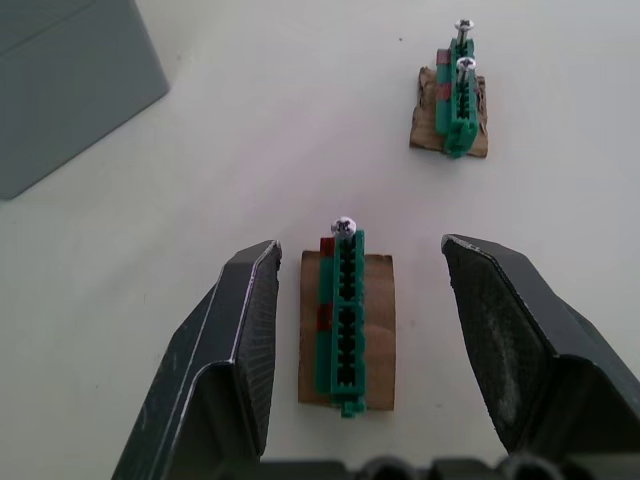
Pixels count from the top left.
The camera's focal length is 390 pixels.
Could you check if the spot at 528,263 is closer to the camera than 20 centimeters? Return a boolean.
true

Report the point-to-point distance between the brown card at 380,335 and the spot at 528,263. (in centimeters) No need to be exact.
approx. 5 centimeters

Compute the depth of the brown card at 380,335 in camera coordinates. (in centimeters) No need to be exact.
approx. 11 centimeters

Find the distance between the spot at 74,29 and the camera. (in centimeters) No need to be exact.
approx. 12 centimeters

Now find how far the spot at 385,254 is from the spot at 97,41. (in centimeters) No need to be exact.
approx. 11 centimeters

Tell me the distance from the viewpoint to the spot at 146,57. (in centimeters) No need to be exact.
approx. 14 centimeters

